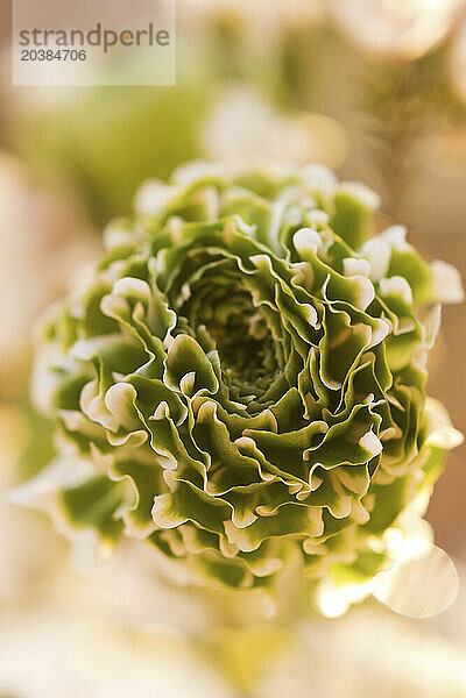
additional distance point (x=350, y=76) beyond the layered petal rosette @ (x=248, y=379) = 5.2 centimetres
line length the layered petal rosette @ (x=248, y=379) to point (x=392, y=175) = 6.4 centimetres
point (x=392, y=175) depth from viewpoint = 21.0 centimetres
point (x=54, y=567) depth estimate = 23.1 centimetres
